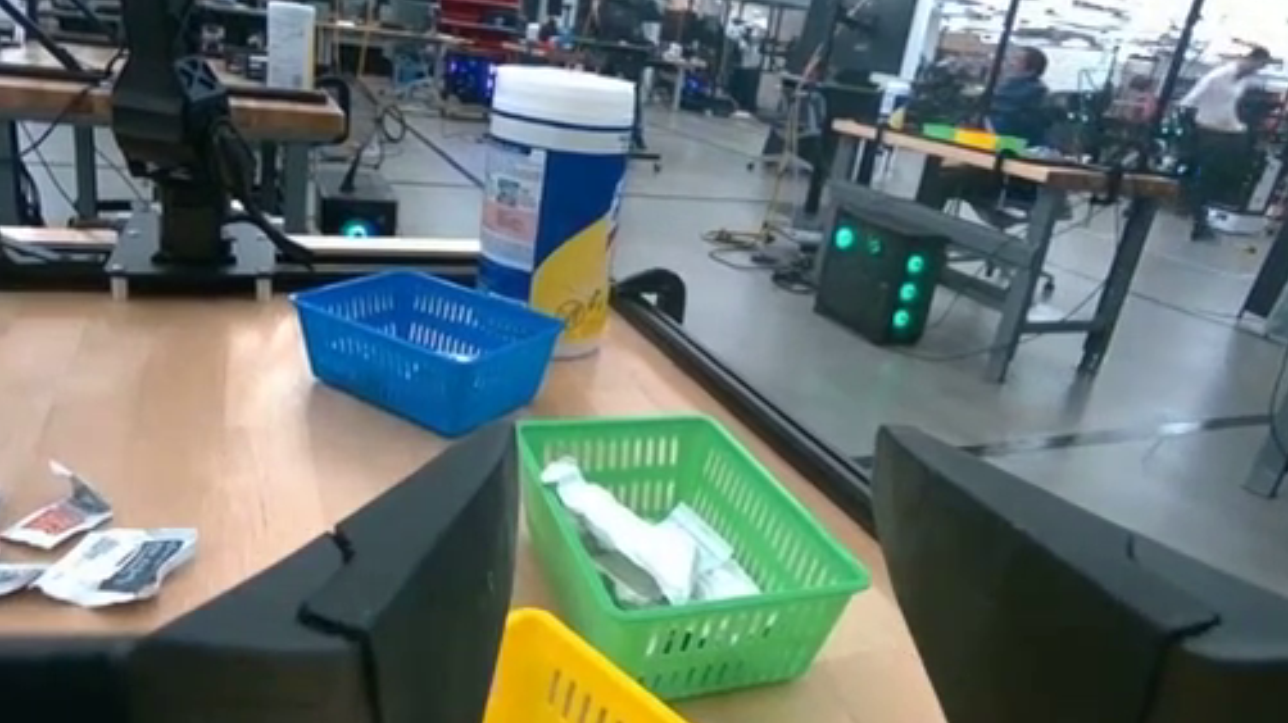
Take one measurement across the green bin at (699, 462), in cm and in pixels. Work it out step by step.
Real span ≈ 16.8 cm
Opposite edges: (540, 419), (796, 675)
Span in the image = √((796 − 540)² + (675 − 419)²) = 362 px
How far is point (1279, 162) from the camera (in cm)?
408.3
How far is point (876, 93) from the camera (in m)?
2.947
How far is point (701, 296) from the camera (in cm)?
326.0
